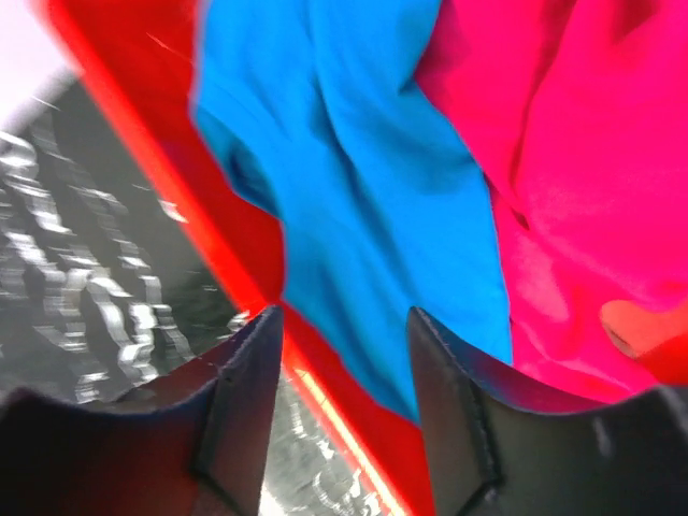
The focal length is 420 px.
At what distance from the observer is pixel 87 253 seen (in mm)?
328

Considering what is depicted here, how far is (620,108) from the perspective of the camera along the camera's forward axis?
16.7cm

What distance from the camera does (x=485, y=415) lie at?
6.6 cm

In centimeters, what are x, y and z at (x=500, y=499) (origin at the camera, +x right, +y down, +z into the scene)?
(2.4, 3.8, 6.6)

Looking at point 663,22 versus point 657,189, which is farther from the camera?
point 657,189

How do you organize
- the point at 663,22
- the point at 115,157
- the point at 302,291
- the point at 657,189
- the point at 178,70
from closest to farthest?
the point at 663,22 < the point at 657,189 < the point at 302,291 < the point at 178,70 < the point at 115,157

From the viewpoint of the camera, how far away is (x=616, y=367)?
0.694ft

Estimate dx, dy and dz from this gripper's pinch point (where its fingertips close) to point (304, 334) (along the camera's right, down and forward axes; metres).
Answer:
(-0.022, 0.020, 0.080)

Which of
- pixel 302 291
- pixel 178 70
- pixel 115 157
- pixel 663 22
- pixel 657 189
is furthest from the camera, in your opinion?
pixel 115 157

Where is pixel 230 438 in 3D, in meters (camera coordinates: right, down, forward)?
(-0.023, 0.035, 0.083)

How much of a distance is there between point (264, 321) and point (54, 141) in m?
0.298

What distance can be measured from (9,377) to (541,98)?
1.471ft

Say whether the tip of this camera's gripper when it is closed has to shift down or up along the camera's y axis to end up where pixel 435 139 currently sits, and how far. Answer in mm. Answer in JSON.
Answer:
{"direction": "up", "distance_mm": 77}

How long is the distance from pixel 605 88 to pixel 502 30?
0.048 metres

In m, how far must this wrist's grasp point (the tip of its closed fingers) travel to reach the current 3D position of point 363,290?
0.082

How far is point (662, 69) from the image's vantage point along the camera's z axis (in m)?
0.157

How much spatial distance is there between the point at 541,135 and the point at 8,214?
39.2 cm

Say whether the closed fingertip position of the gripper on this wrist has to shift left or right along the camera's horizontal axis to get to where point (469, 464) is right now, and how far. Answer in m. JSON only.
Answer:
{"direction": "right", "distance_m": 0.023}

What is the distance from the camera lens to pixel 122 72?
0.229m

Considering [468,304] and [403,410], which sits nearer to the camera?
[468,304]

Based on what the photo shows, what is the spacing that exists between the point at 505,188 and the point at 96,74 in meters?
0.217

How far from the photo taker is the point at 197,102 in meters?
0.223

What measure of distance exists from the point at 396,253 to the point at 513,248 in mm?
58

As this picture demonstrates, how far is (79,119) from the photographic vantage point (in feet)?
1.031

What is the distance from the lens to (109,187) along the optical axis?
0.317 m

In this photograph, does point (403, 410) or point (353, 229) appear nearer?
point (353, 229)

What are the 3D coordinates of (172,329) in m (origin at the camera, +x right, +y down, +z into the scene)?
(-0.135, 0.051, 0.322)
